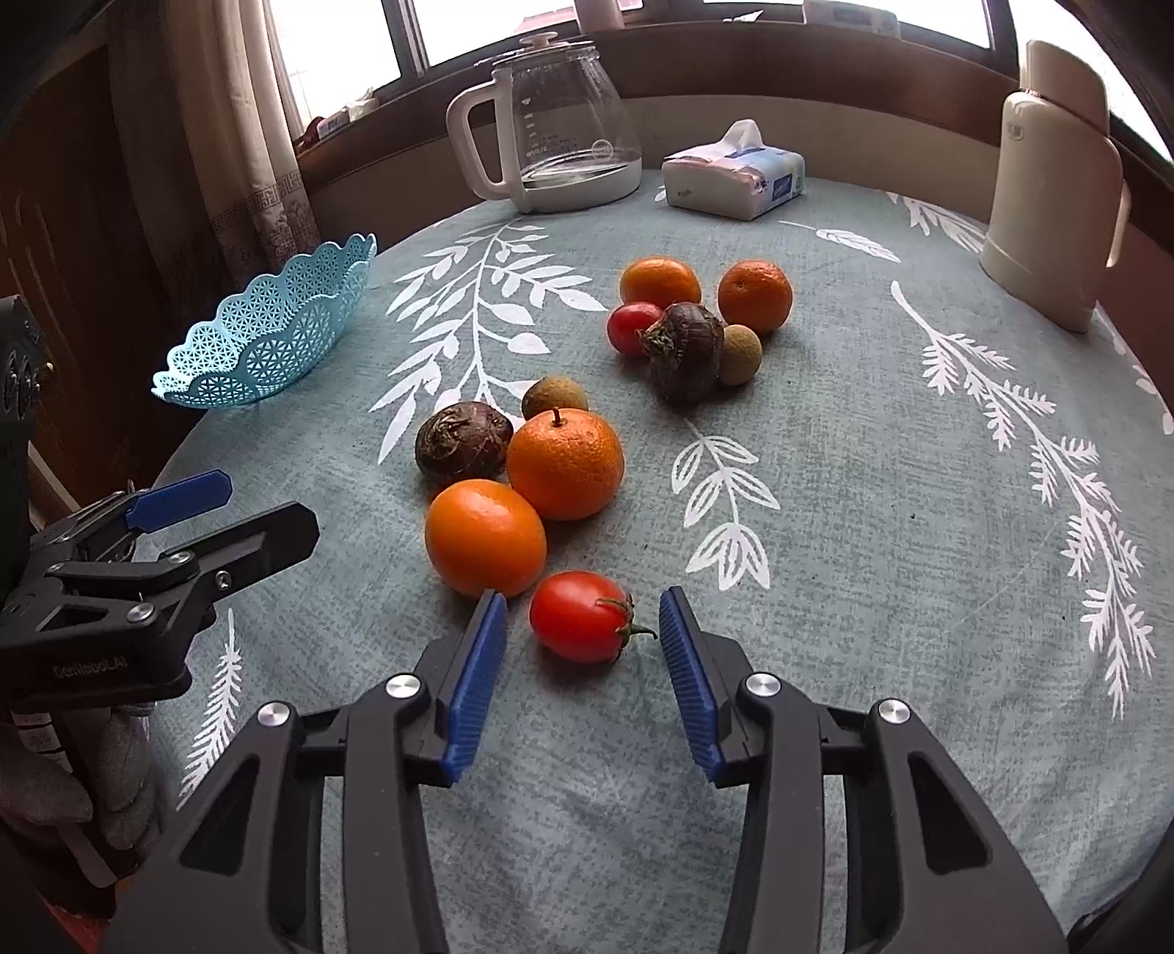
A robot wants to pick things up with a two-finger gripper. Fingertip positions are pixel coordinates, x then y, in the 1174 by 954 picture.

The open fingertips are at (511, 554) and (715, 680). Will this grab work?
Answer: No

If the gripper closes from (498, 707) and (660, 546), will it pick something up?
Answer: Yes

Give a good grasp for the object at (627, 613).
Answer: [[506, 658], [672, 589]]

